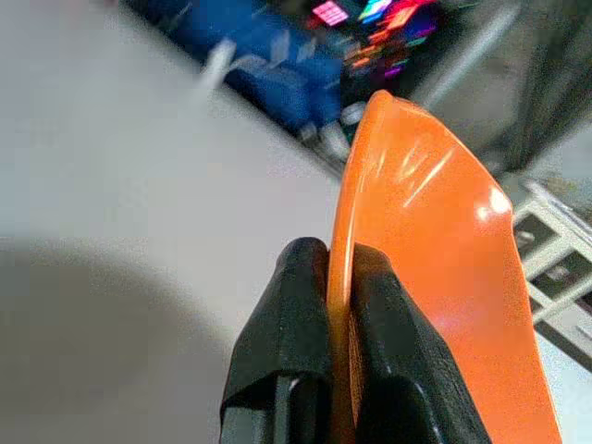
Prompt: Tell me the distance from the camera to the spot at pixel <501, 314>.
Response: 19.6 centimeters.

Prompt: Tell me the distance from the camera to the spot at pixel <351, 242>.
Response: 7.7 centimeters.

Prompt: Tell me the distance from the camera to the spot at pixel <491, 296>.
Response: 19.7 centimeters.

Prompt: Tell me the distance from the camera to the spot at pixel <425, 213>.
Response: 16.9 centimeters.

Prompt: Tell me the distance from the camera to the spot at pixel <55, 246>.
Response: 22.1 centimeters.

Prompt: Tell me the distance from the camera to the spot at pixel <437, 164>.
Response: 15.9 centimeters.

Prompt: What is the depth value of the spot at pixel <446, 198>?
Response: 17.3 centimeters.

